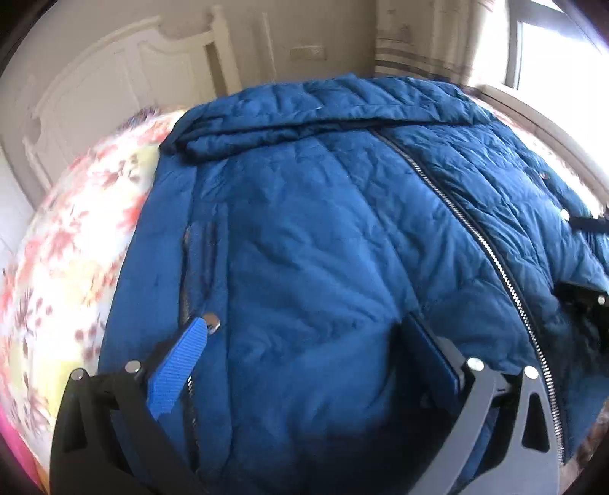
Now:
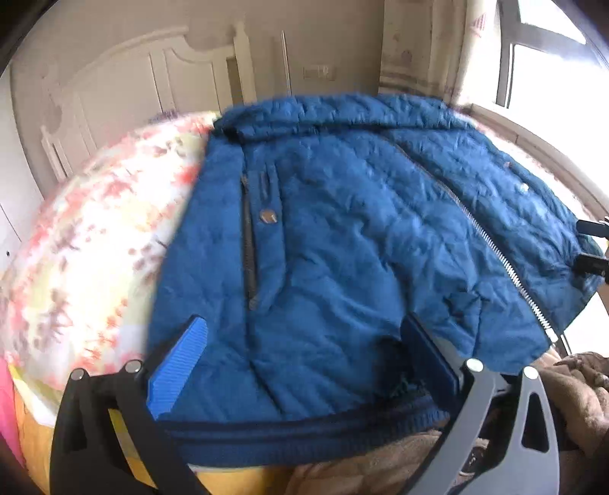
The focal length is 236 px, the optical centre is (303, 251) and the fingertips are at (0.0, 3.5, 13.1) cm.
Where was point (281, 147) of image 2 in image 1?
[240, 173]
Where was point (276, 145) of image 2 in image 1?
[236, 166]
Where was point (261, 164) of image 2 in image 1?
[210, 204]
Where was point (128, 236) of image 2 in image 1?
[71, 318]
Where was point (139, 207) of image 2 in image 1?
[84, 270]
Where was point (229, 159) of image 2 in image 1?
[174, 194]
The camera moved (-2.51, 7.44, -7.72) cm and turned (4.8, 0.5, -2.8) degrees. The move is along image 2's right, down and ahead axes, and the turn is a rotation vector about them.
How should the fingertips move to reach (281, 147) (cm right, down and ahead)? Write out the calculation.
In image 1: (240, 173)
Lens distortion: too large to triangulate
Depth ≈ 27.1 cm
Right of the camera ≈ -2.7 cm
Down from the camera ≈ -12.8 cm
From the fingertips = (right, down, depth) - fingertips = (-2.7, -12.8, 27.1) - (0.0, 3.5, 13.1) = (-2.7, -16.3, 14.0) cm
Between the fingers? no
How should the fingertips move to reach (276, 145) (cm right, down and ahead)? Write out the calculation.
In image 1: (236, 166)
Lens distortion: too large to triangulate
Depth ≈ 28.2 cm
Right of the camera ≈ -3.5 cm
Down from the camera ≈ -13.7 cm
From the fingertips = (right, down, depth) - fingertips = (-3.5, -13.7, 28.2) - (0.0, 3.5, 13.1) = (-3.5, -17.2, 15.1) cm
Between the fingers? no
